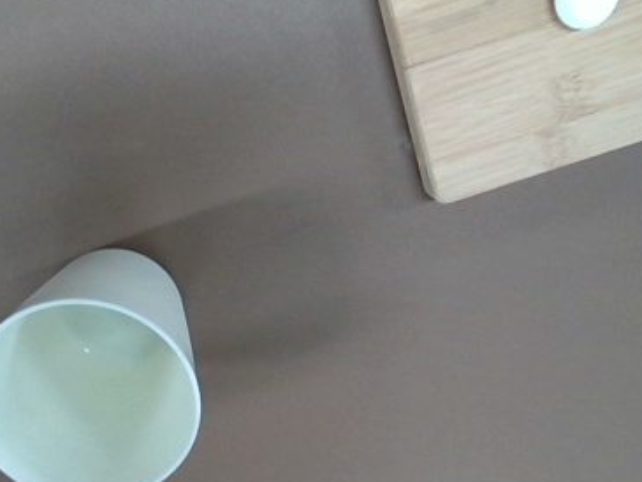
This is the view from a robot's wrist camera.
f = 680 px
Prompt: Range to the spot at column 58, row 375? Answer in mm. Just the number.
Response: 260

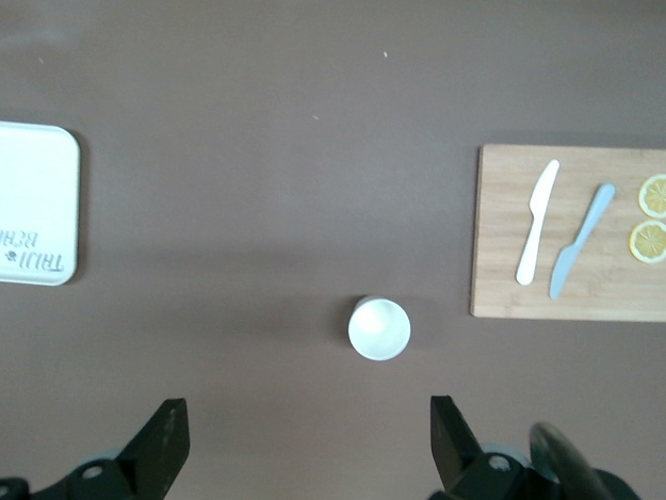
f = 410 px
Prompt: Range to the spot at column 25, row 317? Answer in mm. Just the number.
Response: 596

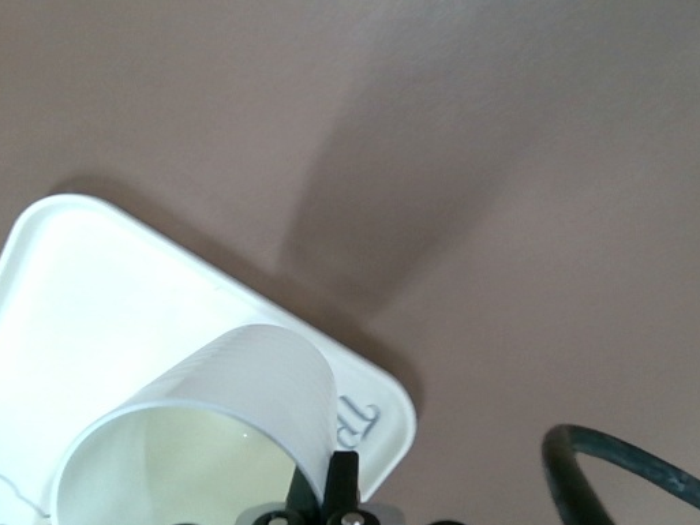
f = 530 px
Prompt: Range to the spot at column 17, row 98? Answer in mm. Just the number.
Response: 249

